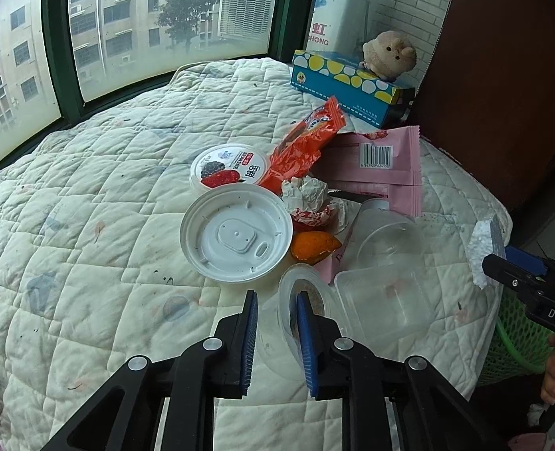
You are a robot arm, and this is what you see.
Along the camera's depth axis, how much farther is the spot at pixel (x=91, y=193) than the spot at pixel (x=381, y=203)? 3.2cm
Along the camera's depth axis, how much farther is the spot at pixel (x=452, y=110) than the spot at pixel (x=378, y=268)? 12.9cm
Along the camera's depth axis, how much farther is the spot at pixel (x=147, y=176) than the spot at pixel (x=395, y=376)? 19.9cm
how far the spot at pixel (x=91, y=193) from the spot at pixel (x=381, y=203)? 31.8cm
